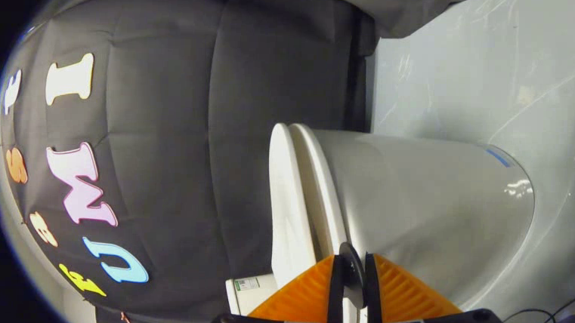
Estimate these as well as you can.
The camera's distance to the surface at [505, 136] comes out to 25 centimeters.
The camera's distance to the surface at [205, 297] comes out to 94 centimeters.
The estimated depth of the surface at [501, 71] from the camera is 25 centimeters.
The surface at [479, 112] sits 31 centimeters from the camera.
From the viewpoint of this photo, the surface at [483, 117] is 30 centimeters away.
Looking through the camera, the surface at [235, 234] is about 82 centimeters away.
